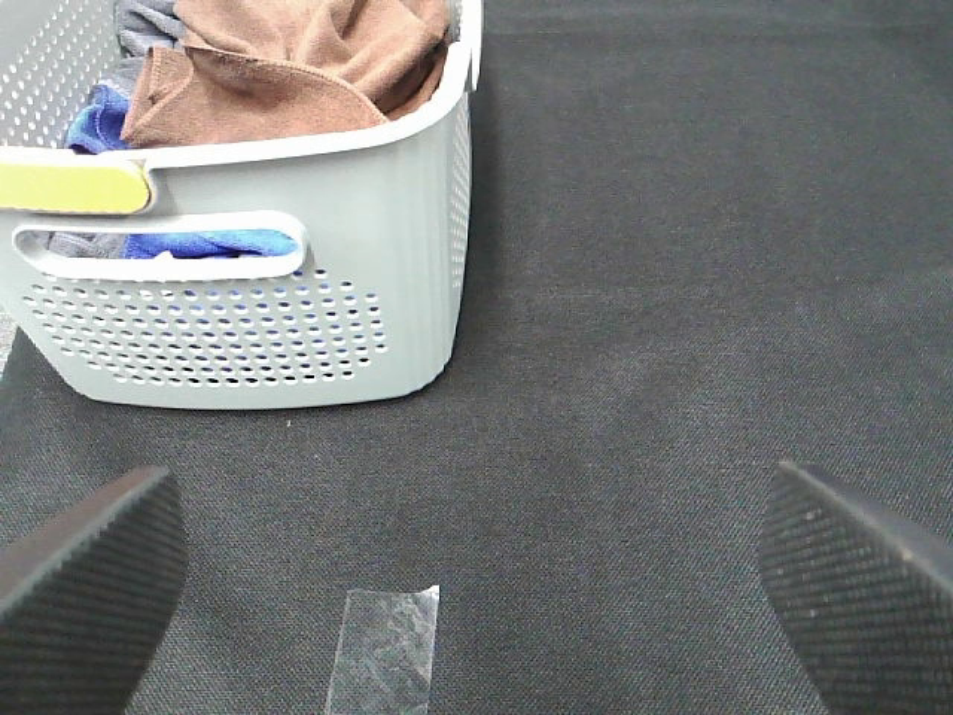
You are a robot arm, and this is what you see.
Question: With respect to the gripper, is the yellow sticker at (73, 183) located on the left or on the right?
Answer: left

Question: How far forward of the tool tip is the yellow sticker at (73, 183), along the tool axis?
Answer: about 6.9 in

